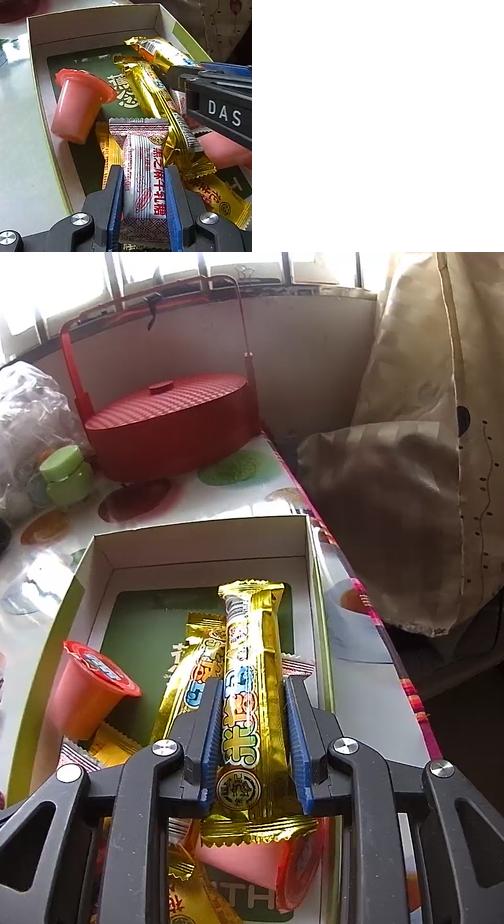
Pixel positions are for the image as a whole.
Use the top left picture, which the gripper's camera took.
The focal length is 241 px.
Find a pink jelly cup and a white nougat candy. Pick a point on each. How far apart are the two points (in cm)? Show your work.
Pink jelly cup: pixel (77, 108), depth ≈ 15.6 cm
White nougat candy: pixel (143, 182), depth ≈ 11.1 cm
Gap in the image plane ≈ 5.7 cm
Depth gap = 15.6 - 11.1 = 4.5 cm
Distance = sqrt(gap in the image plane^2 + depth gap^2) = sqrt(5.7^2 + 4.5^2) = 7.3 cm
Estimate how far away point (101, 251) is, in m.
0.07
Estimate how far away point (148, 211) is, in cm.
10.2
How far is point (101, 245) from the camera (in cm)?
7.1
